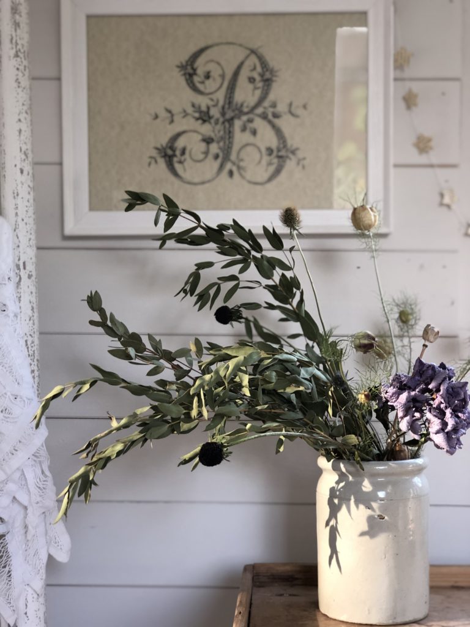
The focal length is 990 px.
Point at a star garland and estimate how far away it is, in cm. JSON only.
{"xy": [423, 138], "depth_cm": 154.7}
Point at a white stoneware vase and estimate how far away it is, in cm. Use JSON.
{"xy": [373, 540], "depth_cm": 130.5}
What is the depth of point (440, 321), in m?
1.546
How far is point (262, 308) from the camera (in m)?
1.553
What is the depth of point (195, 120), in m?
1.553
